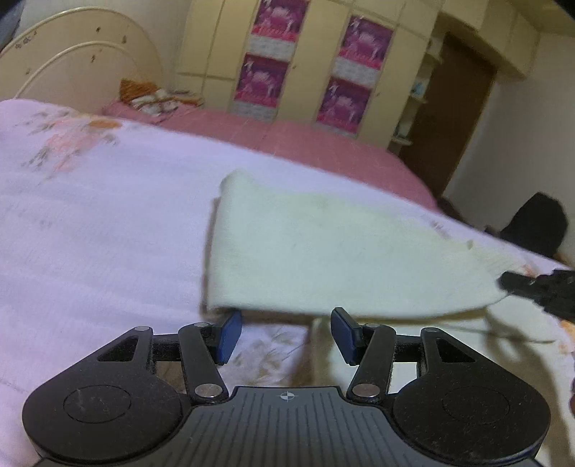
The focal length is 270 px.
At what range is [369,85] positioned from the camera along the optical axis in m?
1.95

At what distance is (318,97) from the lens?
205.8 cm

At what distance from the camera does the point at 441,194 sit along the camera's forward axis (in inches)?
121.99

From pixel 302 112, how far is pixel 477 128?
7.386 feet

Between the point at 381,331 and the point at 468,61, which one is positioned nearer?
the point at 381,331

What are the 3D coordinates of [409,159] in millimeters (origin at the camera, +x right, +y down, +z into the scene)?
(1438, -1065, 2803)

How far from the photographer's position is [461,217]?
9.278 ft

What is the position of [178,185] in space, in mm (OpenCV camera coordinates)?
(-107, -64, 243)

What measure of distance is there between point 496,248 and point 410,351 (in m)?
0.44

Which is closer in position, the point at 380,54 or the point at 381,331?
the point at 381,331

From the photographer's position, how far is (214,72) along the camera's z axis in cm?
192.6

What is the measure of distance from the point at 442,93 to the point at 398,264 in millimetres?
3160

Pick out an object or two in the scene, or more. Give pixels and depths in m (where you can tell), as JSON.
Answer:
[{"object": "cream-coloured garment", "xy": [323, 259], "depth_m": 0.196}, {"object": "lilac flowered bedsheet", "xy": [90, 223], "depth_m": 0.175}, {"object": "dark door", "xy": [456, 108], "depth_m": 2.341}, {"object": "black chair", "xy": [539, 226]}]

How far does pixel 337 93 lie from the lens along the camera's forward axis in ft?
6.65

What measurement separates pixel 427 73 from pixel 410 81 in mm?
588

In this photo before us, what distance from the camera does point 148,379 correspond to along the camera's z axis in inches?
2.38

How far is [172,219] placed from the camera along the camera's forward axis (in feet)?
0.68

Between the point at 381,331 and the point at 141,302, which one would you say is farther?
the point at 141,302
